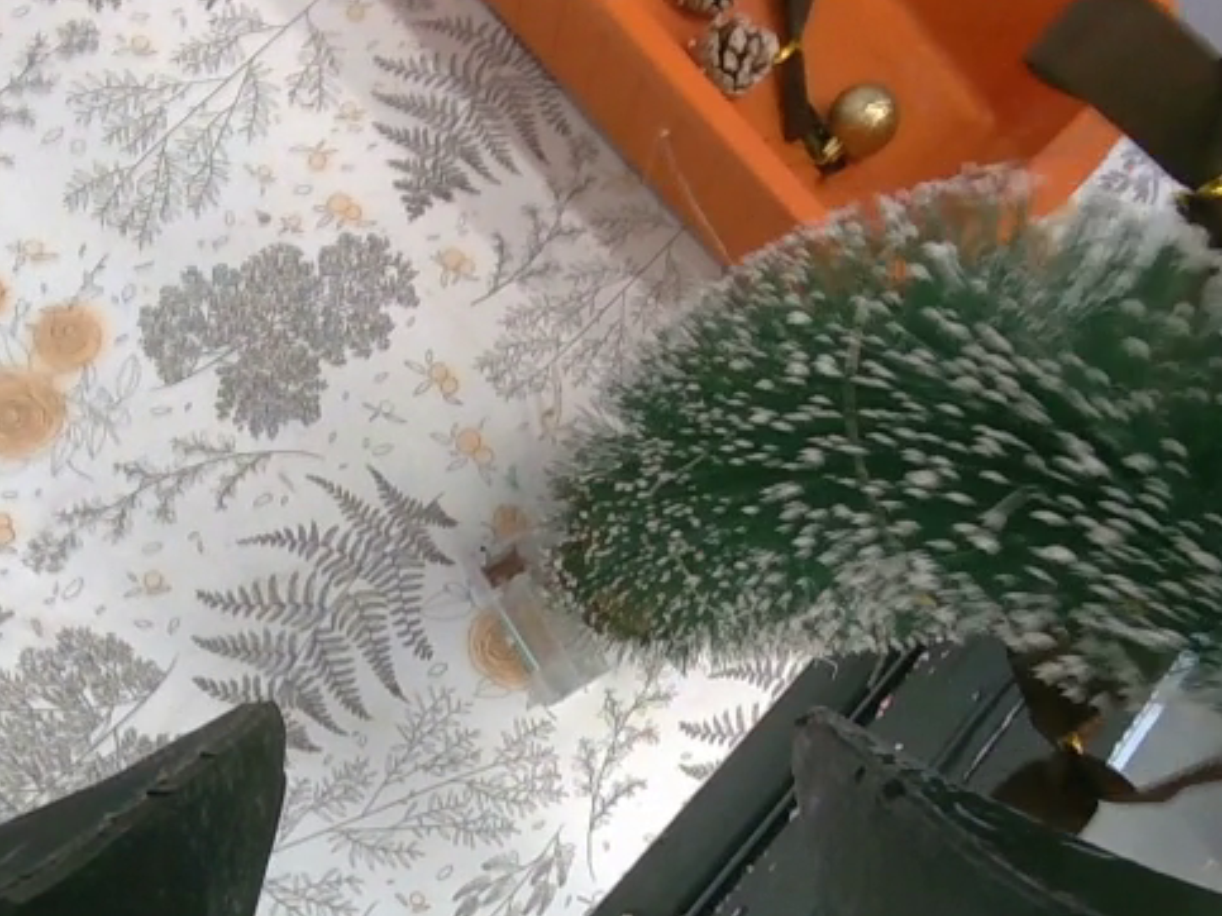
The real width of the small gold ornament at 864,115 is roughly 3.5cm.
In this image, the depth of the frosted pinecone at 734,51 is roughly 51.0cm.
The vector from the small gold ornament at 864,115 to the frosted pinecone at 734,51 has a length of 7.8cm.
In camera coordinates, the small gold ornament at 864,115 has a depth of 52.6cm.
